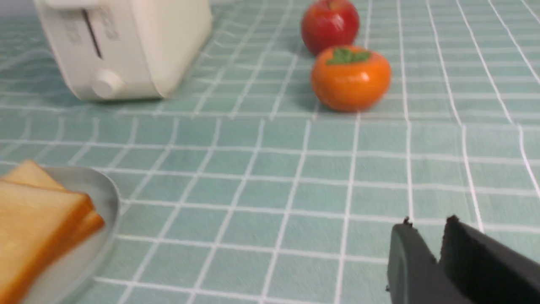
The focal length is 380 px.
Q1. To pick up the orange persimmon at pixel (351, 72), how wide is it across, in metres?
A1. 0.082 metres

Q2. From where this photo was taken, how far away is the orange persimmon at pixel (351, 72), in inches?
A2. 15.1 inches

